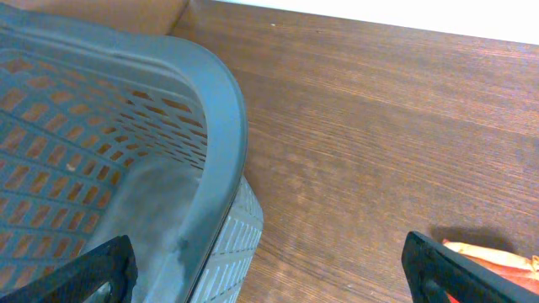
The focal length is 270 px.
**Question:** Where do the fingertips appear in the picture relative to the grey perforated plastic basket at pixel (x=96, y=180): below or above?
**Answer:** Below

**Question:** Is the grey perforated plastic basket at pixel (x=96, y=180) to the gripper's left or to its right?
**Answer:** Left

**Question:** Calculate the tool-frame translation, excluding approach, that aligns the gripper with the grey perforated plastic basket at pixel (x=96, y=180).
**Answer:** Left by 23.6 cm, down by 12.4 cm

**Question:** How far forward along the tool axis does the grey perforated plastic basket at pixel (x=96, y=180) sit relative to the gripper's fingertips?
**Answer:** 24.1 cm

